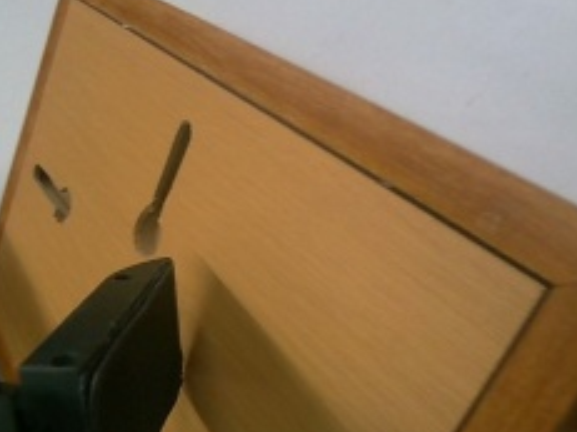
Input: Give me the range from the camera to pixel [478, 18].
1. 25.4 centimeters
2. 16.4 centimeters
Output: 2. 16.4 centimeters
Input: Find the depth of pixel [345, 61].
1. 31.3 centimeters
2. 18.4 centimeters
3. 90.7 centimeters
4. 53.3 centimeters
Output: 2. 18.4 centimeters
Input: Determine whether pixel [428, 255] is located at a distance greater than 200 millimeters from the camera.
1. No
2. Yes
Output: 1. No
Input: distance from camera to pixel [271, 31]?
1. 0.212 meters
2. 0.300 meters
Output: 1. 0.212 meters
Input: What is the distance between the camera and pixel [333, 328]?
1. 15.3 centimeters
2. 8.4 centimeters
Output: 2. 8.4 centimeters
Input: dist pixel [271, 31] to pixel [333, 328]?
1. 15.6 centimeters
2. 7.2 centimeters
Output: 1. 15.6 centimeters
